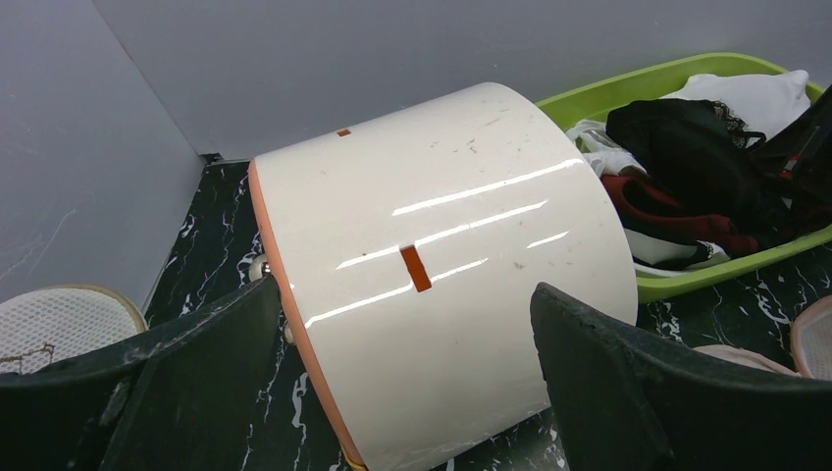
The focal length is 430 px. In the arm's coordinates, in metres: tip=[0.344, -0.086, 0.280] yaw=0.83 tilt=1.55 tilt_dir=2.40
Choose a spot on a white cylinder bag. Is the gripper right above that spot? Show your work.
White cylinder bag: at (438, 206)
Spot straight below the gripper: (418, 357)
Error right in the image ≈ 0.013 m
Error up in the image ≈ 0.065 m
Image right, in the arm's axes = (cos(yaw), sin(yaw)) = (cos(0.83), sin(0.83)) = (0.675, 0.738)
Image up, in the arm's axes = (-sin(yaw), cos(yaw)) = (-0.738, 0.675)
Move = error right * image right + error up * image up = 0.013 * (0.675, 0.738) + 0.065 * (-0.738, 0.675) = (-0.039, 0.053) m
New position = tip + move = (0.344, -0.086) + (-0.039, 0.053) = (0.305, -0.033) m
Distance to move = sqrt((-0.039)^2 + 0.053^2) = 0.066 m
Lined up (within 0.02 m)? 0.066 >= 0.02, so no
